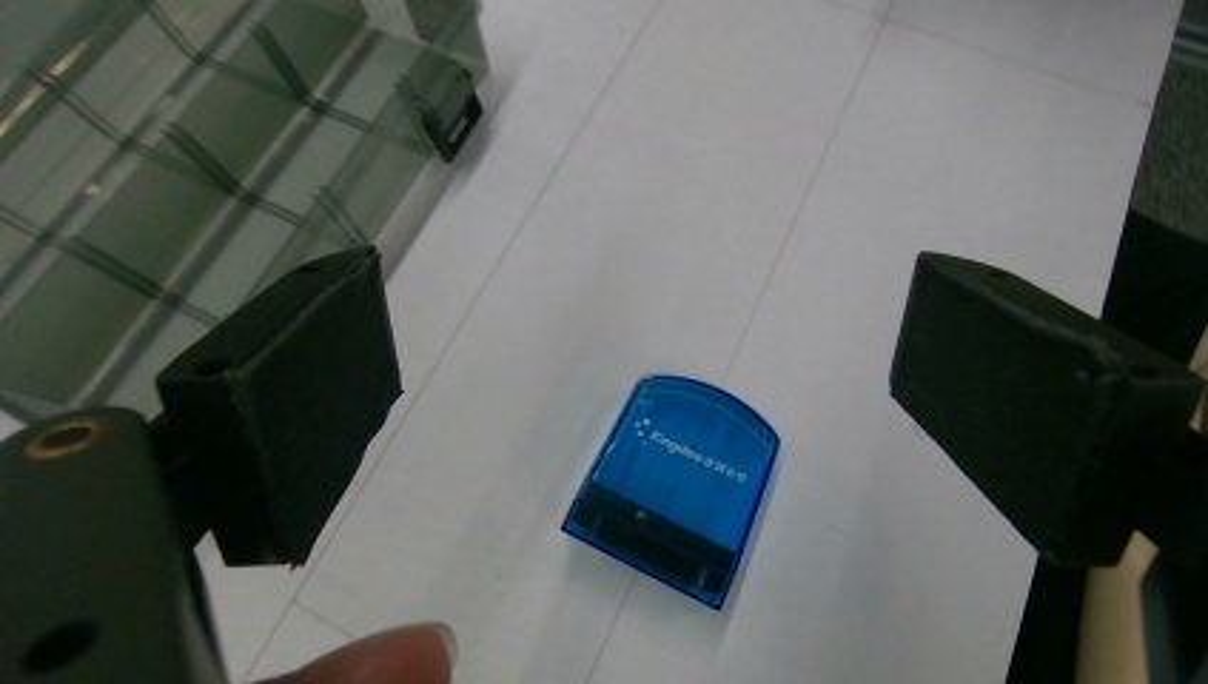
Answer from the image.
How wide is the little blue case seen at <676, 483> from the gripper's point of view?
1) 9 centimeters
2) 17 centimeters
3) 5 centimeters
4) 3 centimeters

3

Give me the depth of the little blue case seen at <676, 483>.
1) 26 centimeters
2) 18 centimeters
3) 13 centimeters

2

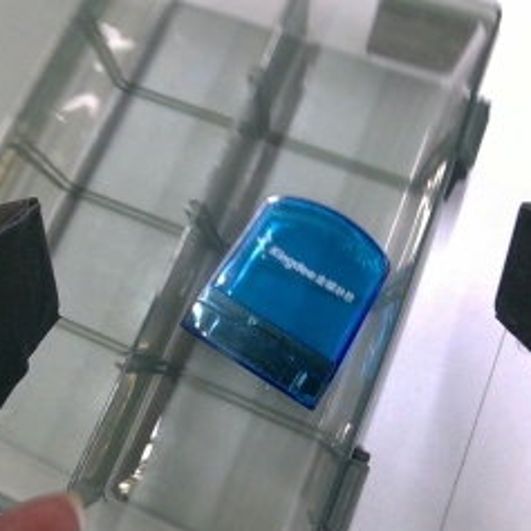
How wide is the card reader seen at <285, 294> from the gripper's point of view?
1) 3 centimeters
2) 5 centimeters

2

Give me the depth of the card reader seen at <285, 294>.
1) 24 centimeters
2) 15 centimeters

2

